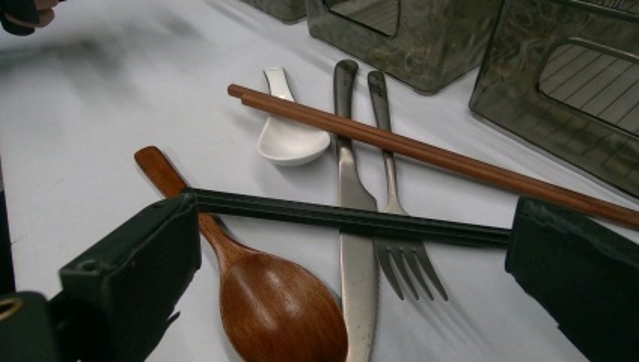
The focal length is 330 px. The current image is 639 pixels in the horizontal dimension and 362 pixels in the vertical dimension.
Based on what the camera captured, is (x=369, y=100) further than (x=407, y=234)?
Yes

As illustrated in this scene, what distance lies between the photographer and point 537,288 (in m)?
0.077

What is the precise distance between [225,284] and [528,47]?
185 millimetres

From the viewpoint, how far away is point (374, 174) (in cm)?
18.9

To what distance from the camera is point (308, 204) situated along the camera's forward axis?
0.167 m

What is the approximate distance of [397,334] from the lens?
131mm

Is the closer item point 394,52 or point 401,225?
point 401,225

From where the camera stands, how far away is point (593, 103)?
0.208 m

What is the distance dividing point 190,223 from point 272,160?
0.362 ft

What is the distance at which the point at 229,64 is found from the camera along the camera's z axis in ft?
0.962

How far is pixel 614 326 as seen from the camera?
0.062 meters

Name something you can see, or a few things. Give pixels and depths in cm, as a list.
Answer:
- black chopsticks (339, 216): 16.3 cm

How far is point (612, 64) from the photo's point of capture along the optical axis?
0.232 m

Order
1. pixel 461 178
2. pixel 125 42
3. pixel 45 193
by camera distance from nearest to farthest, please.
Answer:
pixel 461 178, pixel 45 193, pixel 125 42

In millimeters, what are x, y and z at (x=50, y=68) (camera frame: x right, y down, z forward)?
(-266, -111, 322)

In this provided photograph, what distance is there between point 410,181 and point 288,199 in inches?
2.70

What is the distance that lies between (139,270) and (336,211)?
0.368 feet

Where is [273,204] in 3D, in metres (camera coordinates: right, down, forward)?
(-0.023, 0.012, 0.167)
